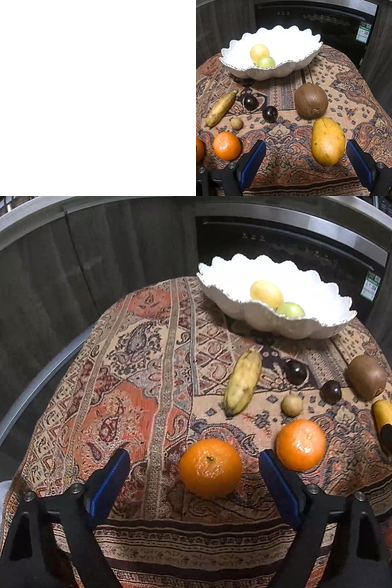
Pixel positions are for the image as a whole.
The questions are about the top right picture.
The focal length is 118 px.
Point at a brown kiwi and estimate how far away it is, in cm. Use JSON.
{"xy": [311, 100], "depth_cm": 18.1}
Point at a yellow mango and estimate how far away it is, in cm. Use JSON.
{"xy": [327, 143], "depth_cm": 14.9}
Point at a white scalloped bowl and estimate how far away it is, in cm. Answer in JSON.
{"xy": [289, 68], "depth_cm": 22.1}
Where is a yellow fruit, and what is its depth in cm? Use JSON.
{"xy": [259, 53], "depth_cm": 26.2}
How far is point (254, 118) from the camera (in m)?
0.205
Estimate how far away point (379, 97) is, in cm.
51.4
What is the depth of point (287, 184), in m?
0.138
